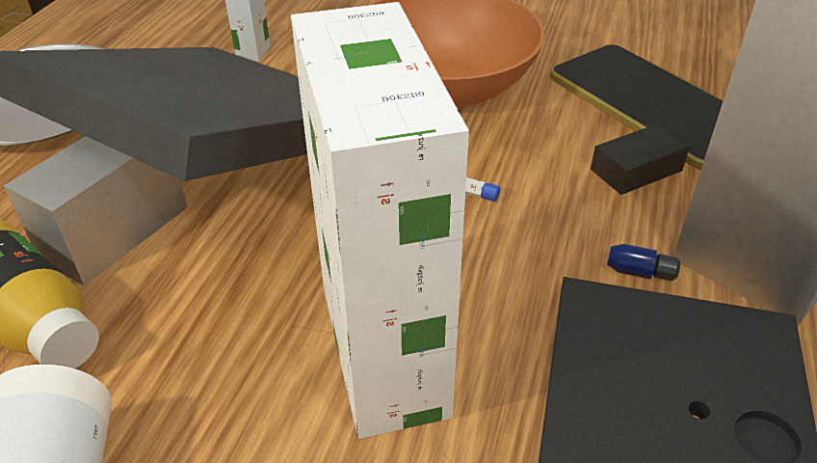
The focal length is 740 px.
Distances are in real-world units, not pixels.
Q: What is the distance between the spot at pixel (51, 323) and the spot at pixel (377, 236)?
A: 19.1 centimetres
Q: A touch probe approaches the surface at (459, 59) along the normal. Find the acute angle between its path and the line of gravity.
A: 7°
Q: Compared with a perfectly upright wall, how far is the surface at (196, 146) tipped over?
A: 0°
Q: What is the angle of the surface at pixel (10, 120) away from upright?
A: 90°
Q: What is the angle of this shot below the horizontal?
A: 42°
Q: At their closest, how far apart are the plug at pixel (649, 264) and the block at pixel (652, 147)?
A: 6.0 centimetres
